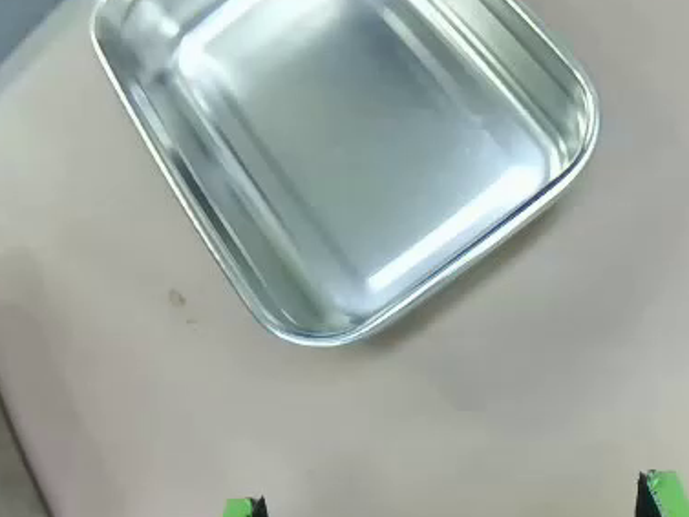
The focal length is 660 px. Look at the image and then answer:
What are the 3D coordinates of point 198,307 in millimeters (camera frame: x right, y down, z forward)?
(-61, 20, 268)

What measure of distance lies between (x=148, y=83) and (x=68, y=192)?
0.07m

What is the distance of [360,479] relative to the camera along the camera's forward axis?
23.7cm

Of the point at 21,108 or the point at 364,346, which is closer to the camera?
the point at 364,346

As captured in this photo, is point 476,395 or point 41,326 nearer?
point 476,395

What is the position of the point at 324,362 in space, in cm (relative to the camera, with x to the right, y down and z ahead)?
(-0.8, 4.0, 24.9)

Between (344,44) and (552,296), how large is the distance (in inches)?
5.39

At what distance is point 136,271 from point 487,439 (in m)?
0.16

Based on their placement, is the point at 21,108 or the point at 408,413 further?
the point at 21,108

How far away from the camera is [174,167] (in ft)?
0.73

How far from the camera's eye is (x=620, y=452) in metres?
0.21

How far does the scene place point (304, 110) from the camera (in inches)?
10.72

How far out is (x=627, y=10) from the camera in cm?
24.4

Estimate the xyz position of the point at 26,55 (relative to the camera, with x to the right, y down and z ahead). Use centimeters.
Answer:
(-83.5, -54.2, 154.8)

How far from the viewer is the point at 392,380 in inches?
9.49

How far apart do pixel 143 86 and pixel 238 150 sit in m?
0.05

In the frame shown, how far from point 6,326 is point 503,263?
23.5 centimetres

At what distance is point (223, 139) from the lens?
277mm

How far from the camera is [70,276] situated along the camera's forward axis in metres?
0.29

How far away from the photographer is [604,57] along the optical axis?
24.3 centimetres

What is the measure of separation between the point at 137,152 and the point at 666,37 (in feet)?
0.77
